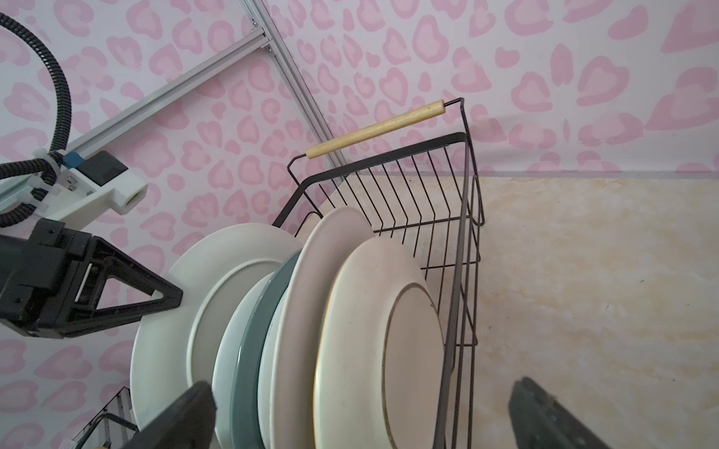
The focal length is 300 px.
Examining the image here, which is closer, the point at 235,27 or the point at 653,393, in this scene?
the point at 653,393

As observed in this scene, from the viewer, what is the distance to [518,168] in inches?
22.23

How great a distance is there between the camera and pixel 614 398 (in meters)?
0.272

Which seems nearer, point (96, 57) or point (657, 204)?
point (657, 204)

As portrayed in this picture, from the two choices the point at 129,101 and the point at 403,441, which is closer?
the point at 403,441

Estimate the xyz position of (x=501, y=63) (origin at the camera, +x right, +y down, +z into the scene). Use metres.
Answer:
(0.227, -0.240, 0.481)

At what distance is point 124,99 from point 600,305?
83.7cm

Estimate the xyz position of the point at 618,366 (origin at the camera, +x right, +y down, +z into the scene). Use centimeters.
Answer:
(24.8, 12.7, 28.8)

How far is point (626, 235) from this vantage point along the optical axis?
0.377 meters

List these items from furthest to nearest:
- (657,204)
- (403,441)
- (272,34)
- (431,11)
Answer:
1. (272,34)
2. (431,11)
3. (657,204)
4. (403,441)

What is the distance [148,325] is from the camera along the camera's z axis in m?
0.278

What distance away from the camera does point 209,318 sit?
1.004 feet

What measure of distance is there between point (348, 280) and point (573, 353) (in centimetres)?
26.3

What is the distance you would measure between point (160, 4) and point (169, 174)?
320 millimetres

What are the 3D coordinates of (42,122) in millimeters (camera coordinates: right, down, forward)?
(-554, -168, 528)

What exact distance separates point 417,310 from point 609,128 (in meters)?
0.417

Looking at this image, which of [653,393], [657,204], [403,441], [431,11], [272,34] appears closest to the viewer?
[403,441]

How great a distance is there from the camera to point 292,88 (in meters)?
0.810

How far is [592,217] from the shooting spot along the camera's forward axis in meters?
0.415

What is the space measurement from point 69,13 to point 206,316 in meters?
0.608

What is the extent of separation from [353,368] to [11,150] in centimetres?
69.3

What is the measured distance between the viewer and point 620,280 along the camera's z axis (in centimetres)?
34.3

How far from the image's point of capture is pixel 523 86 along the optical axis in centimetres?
48.2
